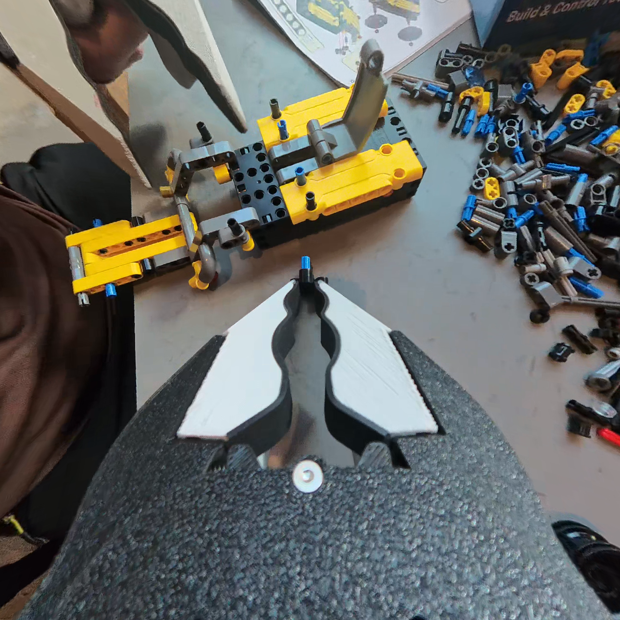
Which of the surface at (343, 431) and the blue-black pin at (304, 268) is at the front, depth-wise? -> The surface at (343, 431).
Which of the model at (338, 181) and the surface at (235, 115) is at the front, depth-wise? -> The model at (338, 181).
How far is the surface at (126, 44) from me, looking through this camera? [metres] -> 0.166 metres.
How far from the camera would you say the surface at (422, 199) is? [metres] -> 0.166 metres.
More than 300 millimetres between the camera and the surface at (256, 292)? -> Nope.
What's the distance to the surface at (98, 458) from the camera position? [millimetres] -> 238 millimetres.
